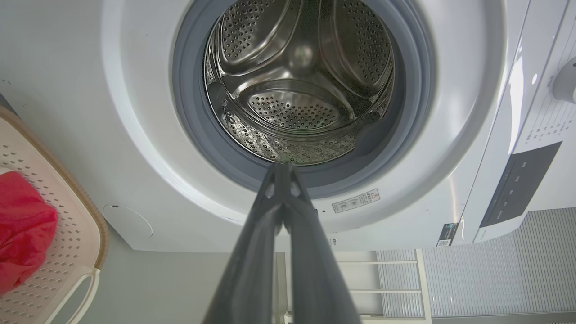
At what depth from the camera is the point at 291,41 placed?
61.6cm

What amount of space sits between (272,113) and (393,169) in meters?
0.48

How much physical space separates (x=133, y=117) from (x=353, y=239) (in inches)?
16.92

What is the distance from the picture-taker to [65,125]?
1.135 feet

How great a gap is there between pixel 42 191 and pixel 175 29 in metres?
0.32

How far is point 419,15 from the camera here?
0.23 metres

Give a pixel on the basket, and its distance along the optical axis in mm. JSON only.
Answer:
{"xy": [92, 233], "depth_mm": 355}

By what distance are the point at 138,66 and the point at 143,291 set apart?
591 mm

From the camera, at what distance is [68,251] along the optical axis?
0.35 meters

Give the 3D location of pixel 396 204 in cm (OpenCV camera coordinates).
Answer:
(18.7, 8.2, 37.2)

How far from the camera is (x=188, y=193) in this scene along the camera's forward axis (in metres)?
0.41

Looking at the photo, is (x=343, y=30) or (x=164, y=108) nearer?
(x=164, y=108)

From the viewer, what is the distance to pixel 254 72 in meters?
0.68

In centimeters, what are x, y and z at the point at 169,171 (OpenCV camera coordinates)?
(-20.4, 2.7, 38.9)

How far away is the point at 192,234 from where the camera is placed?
46.5 centimetres

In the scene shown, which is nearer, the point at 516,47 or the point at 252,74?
the point at 516,47

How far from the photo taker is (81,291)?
0.33 m

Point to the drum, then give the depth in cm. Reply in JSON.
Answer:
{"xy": [297, 86], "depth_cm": 68.7}

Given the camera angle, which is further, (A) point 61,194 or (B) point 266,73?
(B) point 266,73
